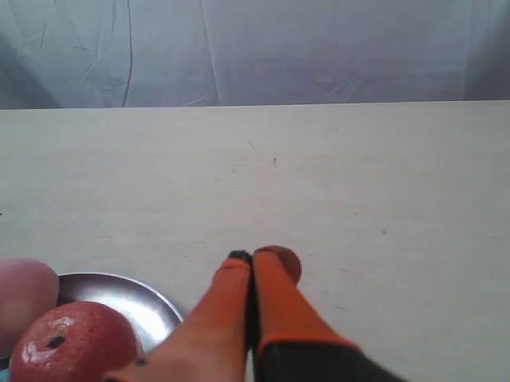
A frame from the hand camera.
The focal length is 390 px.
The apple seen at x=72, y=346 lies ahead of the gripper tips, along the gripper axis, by nine centimetres.
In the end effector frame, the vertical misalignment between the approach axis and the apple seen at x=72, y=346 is eleven centimetres down.
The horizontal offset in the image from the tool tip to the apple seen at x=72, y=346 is eleven centimetres left.
